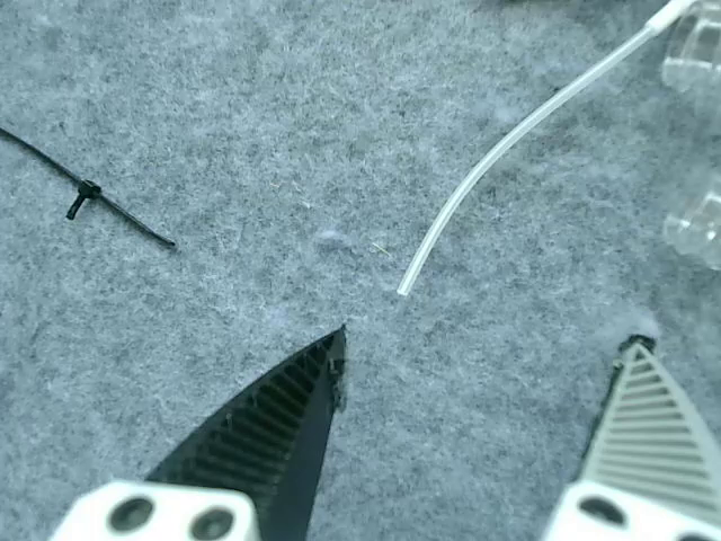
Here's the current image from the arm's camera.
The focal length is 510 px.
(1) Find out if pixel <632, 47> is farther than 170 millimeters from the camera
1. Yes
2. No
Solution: 2. No
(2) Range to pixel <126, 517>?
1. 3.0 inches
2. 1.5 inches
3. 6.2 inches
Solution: 1. 3.0 inches
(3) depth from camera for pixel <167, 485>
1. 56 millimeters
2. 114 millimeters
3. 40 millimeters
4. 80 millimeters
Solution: 4. 80 millimeters
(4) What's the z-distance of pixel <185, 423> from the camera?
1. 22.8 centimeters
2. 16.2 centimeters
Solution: 2. 16.2 centimeters
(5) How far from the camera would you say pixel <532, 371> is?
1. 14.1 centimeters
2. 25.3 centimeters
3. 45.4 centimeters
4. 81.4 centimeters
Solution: 1. 14.1 centimeters
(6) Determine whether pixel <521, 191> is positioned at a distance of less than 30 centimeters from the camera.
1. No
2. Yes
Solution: 2. Yes
